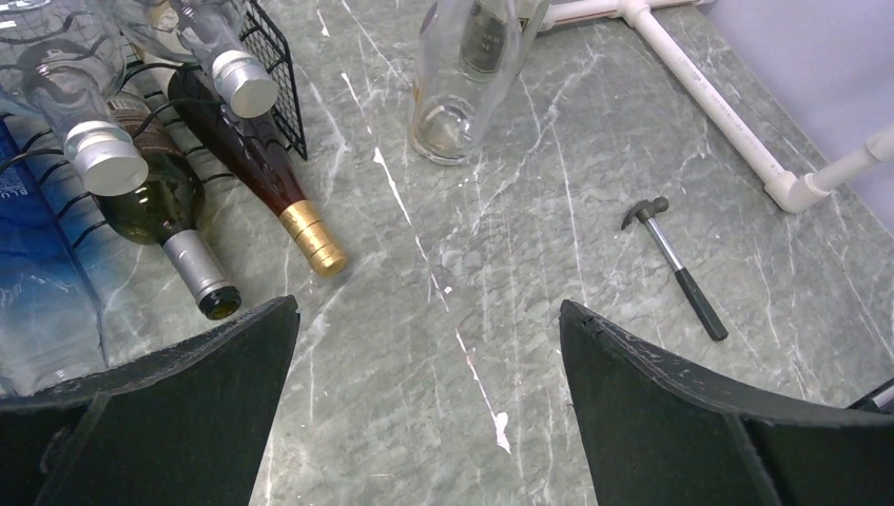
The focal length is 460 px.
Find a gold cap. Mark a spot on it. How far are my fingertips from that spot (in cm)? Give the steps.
Where the fingertips would meet: pixel (427, 309), depth: about 14.9 cm
Gold cap: pixel (327, 258), depth: about 36.9 cm
Forward = object depth - fingertip depth = 36.9 - 14.9 = 22.0 cm
Right of the fingertips: about -9.0 cm
Down from the fingertips: about -1.5 cm
Straight-line distance = sqrt(forward^2 + right^2 + down^2) = sqrt(22.0^2 + (-9.0)^2 + (-1.5)^2) = 23.8 cm
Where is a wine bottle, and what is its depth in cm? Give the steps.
Pixel: (150, 215)
Edges: (125, 237), (201, 183)
Apparent size = sqrt((201 - 125)^2 + (237 - 183)^2) = 93 px
Actual size: about 6.9 cm
Depth = focal length * actual size / apparent size = 460 * 6.9 / 93 = 34.1 cm
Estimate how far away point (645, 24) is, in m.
0.650
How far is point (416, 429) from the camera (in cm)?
37.4
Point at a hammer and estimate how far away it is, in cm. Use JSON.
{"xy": [643, 211], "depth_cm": 50.7}
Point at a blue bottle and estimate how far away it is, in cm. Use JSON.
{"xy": [51, 342], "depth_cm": 27.3}
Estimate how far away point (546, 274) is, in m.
0.461
